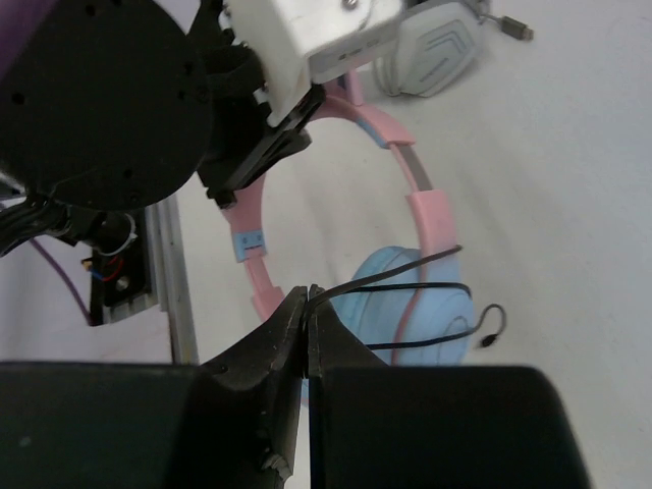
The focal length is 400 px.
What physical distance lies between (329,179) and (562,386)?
0.327m

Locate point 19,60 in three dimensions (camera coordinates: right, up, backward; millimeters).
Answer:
(-63, 39, -82)

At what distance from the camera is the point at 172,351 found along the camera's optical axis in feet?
1.554

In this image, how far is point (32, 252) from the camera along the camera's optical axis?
0.636 m

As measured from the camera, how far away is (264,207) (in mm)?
515

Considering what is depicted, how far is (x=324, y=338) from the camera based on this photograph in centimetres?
9.1

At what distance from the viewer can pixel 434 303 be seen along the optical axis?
22.1 centimetres

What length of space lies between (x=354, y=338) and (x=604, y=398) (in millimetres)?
331

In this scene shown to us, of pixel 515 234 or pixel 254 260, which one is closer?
pixel 254 260

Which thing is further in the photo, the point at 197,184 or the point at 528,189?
the point at 197,184

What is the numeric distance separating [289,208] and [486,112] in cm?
26.0

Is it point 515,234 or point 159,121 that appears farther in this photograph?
point 515,234

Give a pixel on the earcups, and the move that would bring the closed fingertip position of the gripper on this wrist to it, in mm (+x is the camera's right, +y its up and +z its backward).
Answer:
(413, 321), offset (54, -22, -69)

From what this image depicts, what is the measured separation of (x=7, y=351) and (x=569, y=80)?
0.813 metres

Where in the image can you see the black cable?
[412, 286]

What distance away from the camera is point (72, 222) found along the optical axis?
1.524 ft

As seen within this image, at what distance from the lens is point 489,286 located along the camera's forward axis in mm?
385

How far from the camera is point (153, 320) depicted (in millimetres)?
499

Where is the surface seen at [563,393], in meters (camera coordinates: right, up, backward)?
(0.199, -0.120, -0.330)
